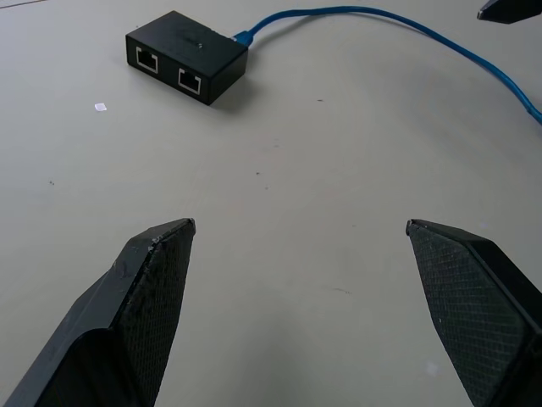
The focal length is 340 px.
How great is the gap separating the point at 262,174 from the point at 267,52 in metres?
0.114

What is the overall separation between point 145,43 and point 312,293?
0.167 m

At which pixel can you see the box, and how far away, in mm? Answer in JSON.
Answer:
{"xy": [185, 55], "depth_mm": 194}

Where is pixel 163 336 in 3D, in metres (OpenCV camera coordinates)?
(-0.024, 0.030, 0.075)

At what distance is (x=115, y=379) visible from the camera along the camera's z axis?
0.061 metres

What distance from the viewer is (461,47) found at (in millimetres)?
312

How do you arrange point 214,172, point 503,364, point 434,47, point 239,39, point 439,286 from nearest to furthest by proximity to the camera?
point 503,364
point 439,286
point 214,172
point 239,39
point 434,47

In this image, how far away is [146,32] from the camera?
19.8 centimetres

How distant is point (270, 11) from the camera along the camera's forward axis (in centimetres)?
27.2

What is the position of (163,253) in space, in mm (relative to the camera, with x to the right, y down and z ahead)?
(-24, 11, 75)

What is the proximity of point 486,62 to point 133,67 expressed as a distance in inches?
12.11

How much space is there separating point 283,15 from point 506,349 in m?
0.276

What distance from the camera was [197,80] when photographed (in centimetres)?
19.3

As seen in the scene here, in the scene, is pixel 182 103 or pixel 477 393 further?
pixel 182 103

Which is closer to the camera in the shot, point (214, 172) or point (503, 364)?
point (503, 364)

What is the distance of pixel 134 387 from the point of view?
6.3 centimetres

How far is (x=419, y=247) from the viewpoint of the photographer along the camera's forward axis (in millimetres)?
96

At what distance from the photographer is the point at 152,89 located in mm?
198
